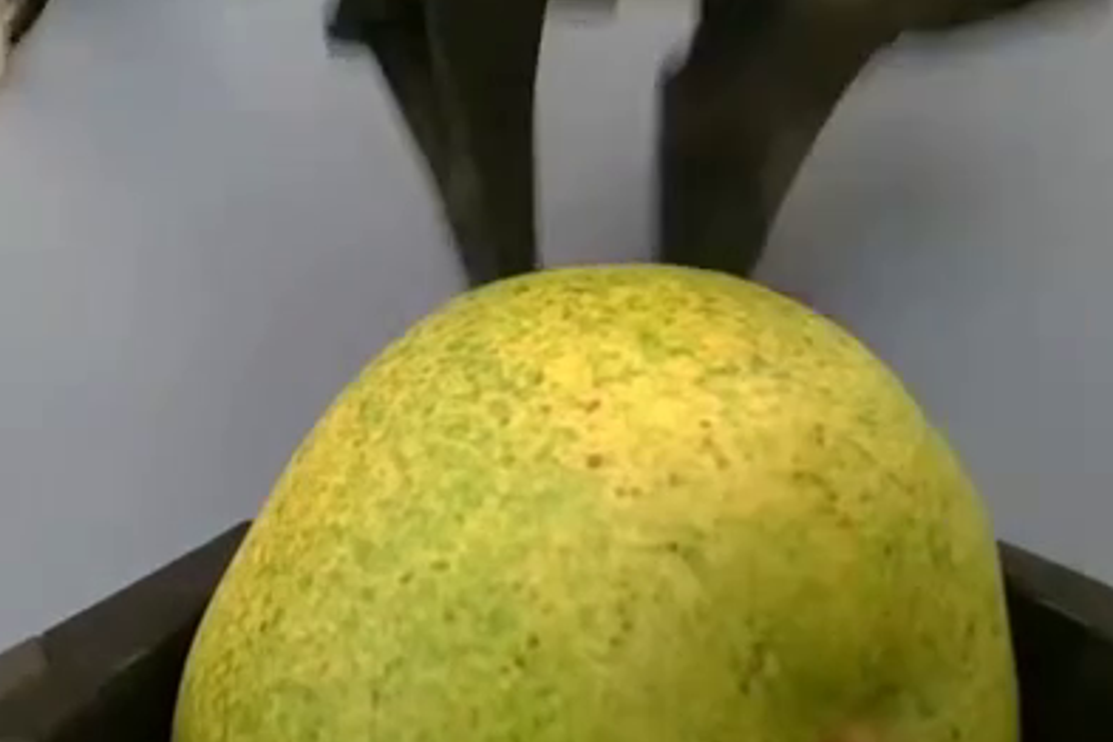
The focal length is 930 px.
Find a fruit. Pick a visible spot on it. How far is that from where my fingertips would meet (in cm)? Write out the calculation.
Where the fingertips would meet: pixel (588, 557), depth ≈ 10.9 cm
Fruit: pixel (598, 664), depth ≈ 6.0 cm
Ahead = object depth − fingertip depth = 6.0 − 10.9 = -4.9 cm
Right of the fingertips ≈ -0.4 cm
Down from the fingertips ≈ -0.1 cm
Total distance = √(ahead² + right² + down²) = √((-4.9)² + (-0.4)² + (-0.1)²) = 4.9 cm
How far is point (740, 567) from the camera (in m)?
0.06
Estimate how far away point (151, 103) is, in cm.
29.9
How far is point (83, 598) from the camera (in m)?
0.17
